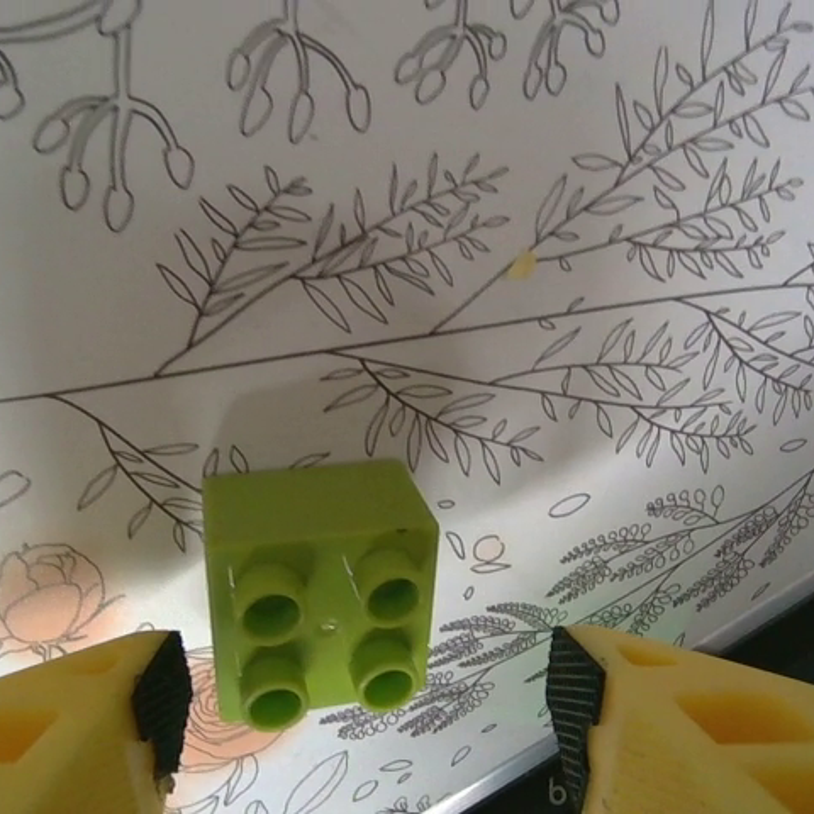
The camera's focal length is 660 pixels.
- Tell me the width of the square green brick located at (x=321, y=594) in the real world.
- Approx. 1.2 inches.
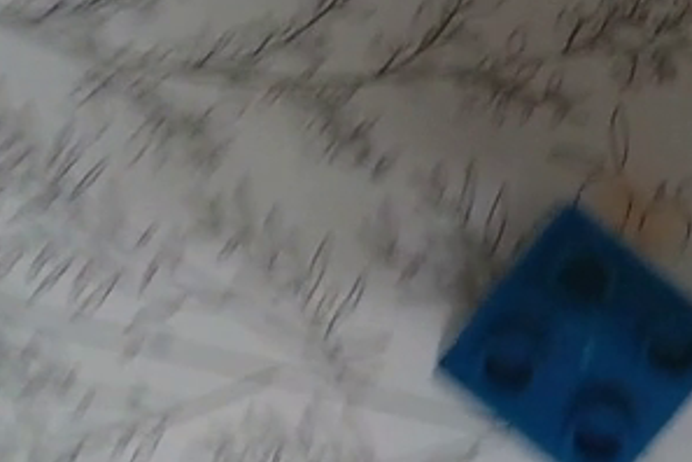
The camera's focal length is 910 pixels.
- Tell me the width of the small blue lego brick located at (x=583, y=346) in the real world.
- Approx. 1.2 inches.
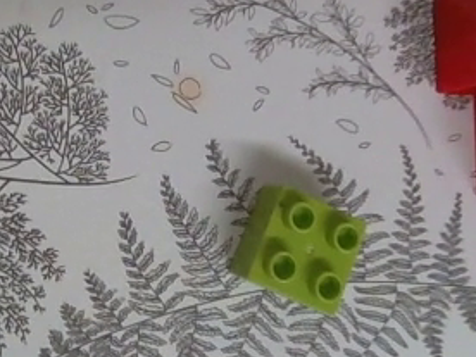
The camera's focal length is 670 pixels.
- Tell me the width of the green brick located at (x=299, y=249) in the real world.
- Approx. 1.4 inches.
